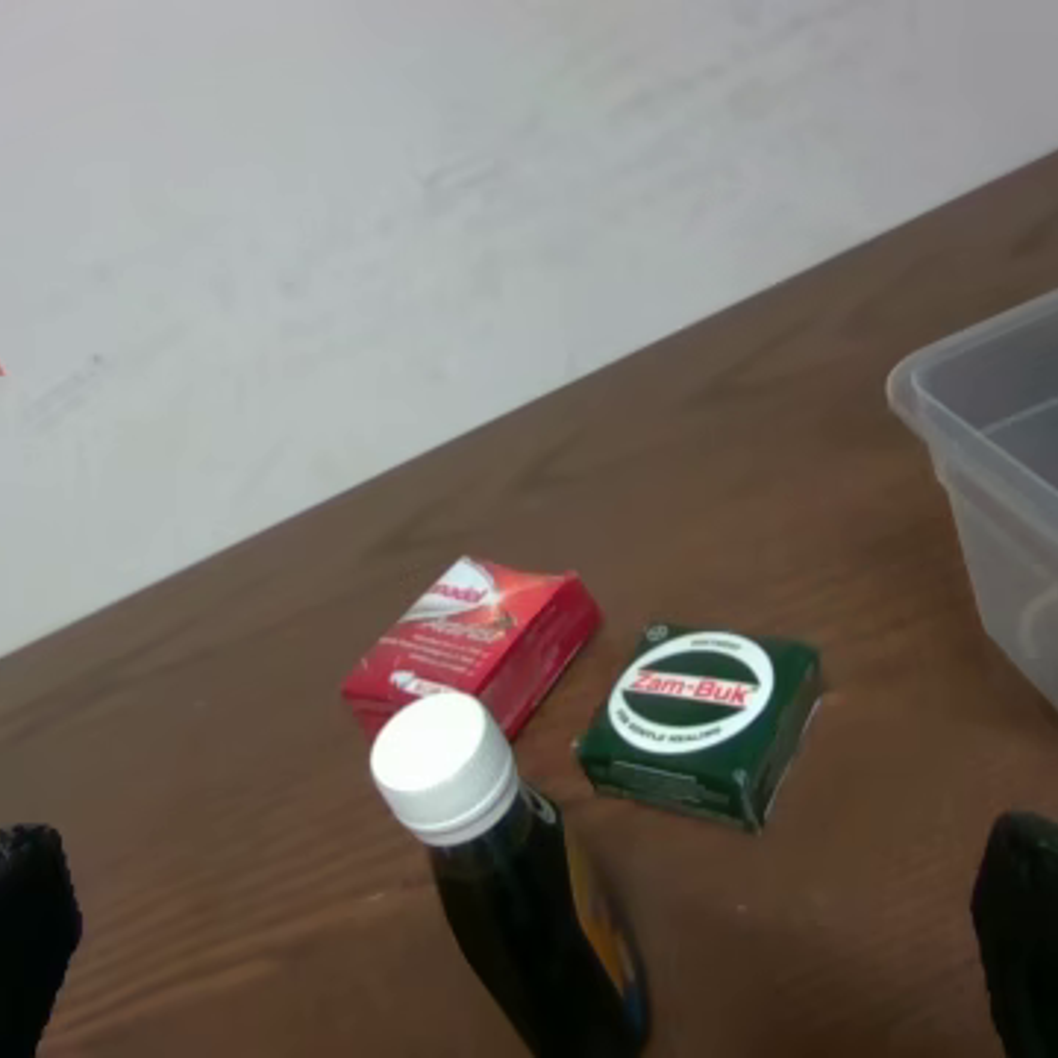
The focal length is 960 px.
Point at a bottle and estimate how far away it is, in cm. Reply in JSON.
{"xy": [542, 938], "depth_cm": 22.4}
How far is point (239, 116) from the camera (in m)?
0.543
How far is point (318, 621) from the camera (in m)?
0.521
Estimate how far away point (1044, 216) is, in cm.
55.3
